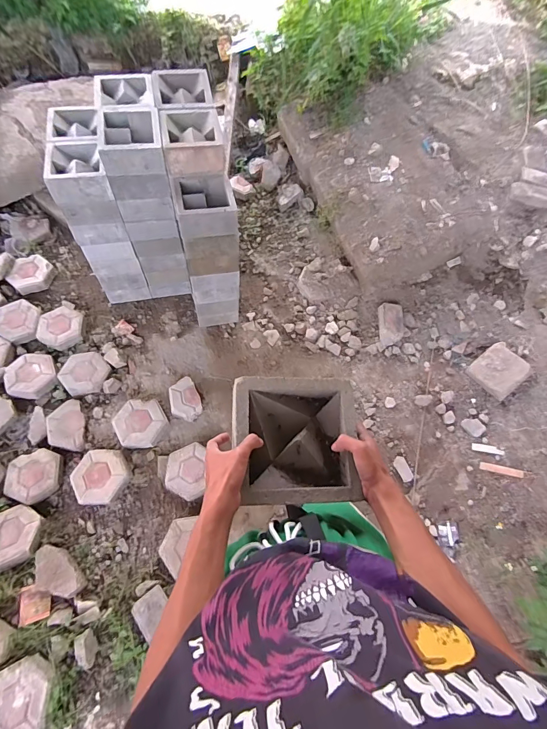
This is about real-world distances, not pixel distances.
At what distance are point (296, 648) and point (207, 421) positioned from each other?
1347 mm

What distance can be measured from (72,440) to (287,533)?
123.0 centimetres

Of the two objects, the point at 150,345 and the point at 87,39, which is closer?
the point at 150,345

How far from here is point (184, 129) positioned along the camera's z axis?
48.61 inches

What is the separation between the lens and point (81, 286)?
179.8 centimetres

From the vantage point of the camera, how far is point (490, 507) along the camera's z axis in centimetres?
145.9

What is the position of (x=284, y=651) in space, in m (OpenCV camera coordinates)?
(0.008, 0.216, 0.273)

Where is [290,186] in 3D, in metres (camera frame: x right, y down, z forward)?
(0.093, -1.004, 2.038)

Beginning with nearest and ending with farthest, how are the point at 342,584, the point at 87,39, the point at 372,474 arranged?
the point at 342,584, the point at 372,474, the point at 87,39

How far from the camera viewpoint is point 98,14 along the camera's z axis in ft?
6.261

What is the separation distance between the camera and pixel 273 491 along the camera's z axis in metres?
0.545

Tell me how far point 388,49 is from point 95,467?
233.4 cm

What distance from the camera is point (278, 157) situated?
2.082m

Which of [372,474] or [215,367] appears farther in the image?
[215,367]

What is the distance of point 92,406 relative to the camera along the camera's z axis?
60.23 inches

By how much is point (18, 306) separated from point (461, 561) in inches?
84.59

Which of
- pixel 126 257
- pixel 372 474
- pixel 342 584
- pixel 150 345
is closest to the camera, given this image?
pixel 342 584

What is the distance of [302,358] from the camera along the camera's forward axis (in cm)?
173.9

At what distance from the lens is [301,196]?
2011 mm

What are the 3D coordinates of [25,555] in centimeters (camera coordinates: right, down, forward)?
(-83.0, 64.0, 121.0)

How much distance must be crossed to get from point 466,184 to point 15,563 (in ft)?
8.032

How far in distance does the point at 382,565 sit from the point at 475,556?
1.258 m

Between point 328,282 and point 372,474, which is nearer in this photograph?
point 372,474
